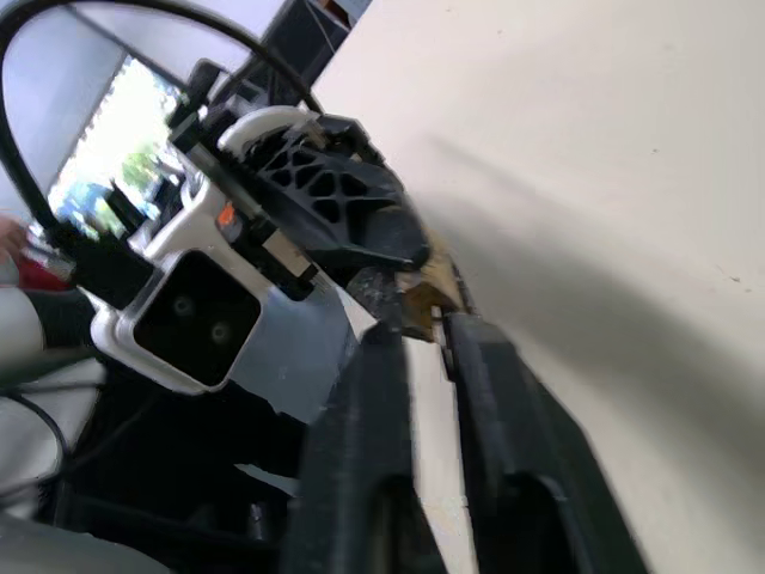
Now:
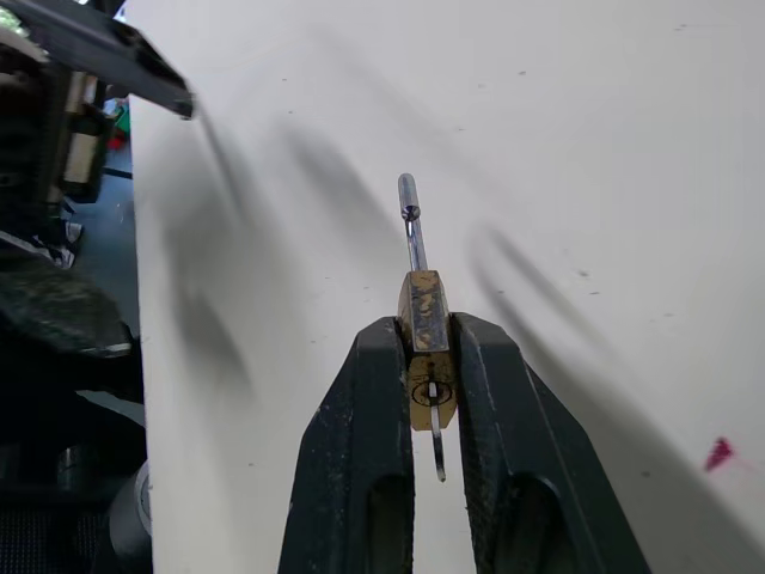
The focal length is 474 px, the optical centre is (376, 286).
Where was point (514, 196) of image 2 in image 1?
[661, 202]
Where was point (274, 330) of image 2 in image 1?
hidden
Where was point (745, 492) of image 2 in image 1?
out of view
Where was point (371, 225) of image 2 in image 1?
[553, 244]
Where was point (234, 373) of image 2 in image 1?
hidden
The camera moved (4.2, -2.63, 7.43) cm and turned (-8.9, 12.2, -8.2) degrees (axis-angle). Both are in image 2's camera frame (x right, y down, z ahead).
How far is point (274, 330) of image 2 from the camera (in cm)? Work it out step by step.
Match in image 1: hidden, so can't triangulate
Estimated depth ~ 16.2 cm
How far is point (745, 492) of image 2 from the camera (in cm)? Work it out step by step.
Match in image 1: out of view, so can't triangulate
Estimated depth ~ 8.2 cm
